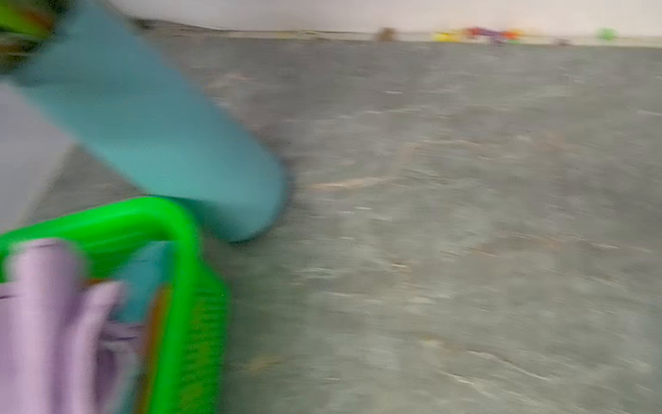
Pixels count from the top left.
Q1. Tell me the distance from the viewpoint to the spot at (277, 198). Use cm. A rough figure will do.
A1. ~42 centimetres

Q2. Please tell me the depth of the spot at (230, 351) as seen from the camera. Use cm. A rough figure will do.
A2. ~39 centimetres

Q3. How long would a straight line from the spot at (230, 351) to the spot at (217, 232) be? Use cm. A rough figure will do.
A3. ~11 centimetres

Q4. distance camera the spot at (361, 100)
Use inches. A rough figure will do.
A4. ~18 inches

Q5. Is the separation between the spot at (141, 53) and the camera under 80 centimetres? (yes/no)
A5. Yes

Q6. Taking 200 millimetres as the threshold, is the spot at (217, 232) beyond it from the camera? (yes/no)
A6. Yes

